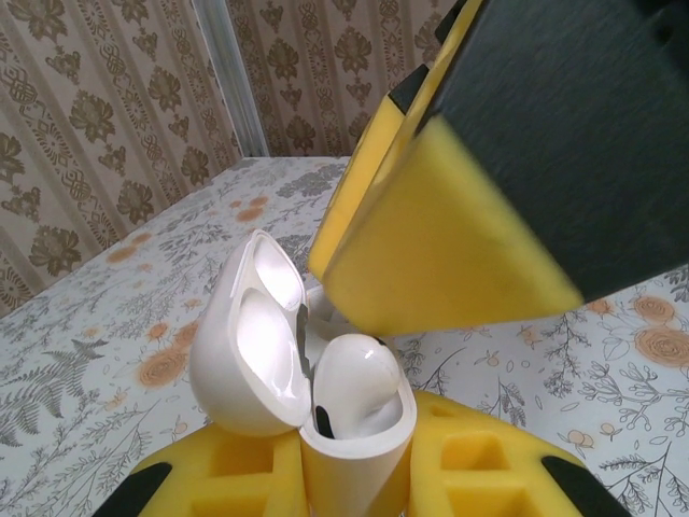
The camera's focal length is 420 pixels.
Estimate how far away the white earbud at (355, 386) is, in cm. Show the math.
Actual size ≈ 1.5 cm
Edge pixels: (313, 386), (398, 386)
Size in pixels = 398 − 313 = 85 px
Depth = focal length × actual size / size in pixels = 420 × 1.5 / 85 = 7.4 cm
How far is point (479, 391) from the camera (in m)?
0.29
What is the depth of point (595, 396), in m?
0.27
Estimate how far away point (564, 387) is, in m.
0.28
